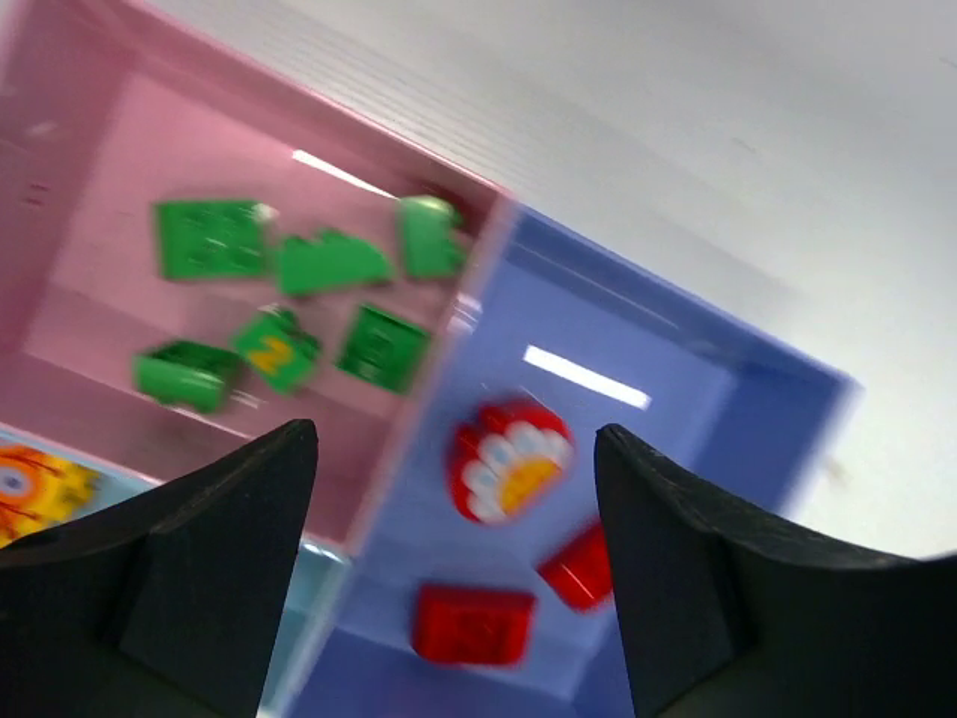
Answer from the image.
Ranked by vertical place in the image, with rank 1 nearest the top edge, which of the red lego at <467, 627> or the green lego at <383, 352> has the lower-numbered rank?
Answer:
the green lego
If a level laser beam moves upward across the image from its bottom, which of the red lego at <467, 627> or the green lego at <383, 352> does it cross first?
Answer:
the red lego
